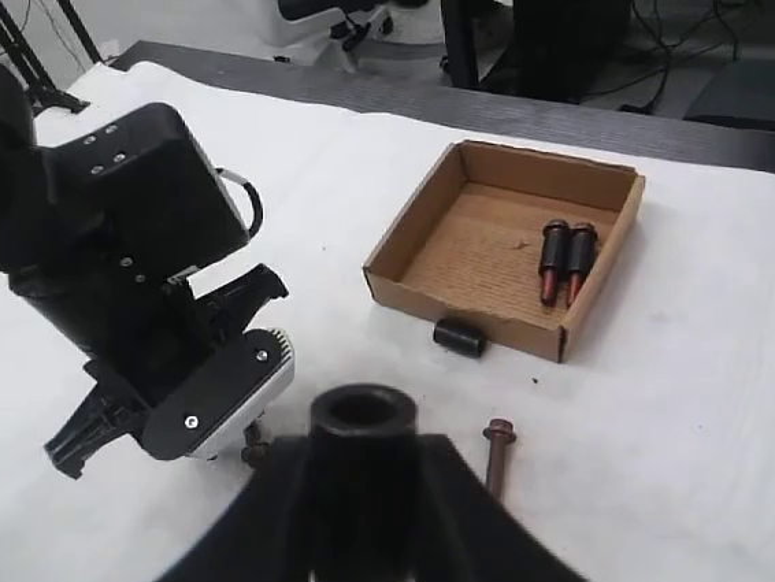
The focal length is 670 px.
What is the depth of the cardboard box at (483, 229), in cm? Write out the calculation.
Actual size ≈ 15.8 cm
Endpoints: (406, 204), (609, 270)
Size in pixels = sqrt((609 - 406)^2 + (270 - 204)^2) = 213 px
Depth = focal length * actual size / size in pixels = 670 * 15.8 / 213 = 49.7 cm
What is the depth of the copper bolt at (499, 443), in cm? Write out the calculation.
Actual size ≈ 4.1 cm
Endpoints: (497, 419), (503, 487)
Size in pixels = sqrt((503 - 497)^2 + (487 - 419)^2) = 68 px
Depth = focal length * actual size / size in pixels = 670 * 4.1 / 68 = 40.4 cm
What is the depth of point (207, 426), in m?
0.31
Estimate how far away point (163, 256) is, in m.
0.32
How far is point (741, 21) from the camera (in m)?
1.78
